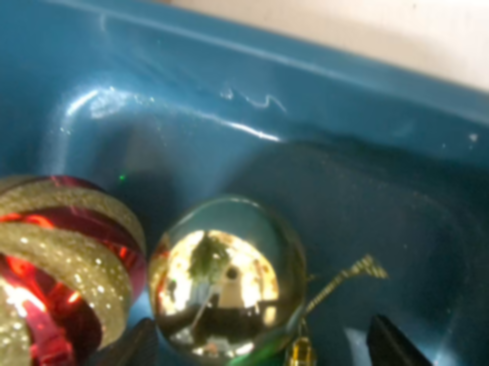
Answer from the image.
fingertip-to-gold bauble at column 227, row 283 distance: 0.029m
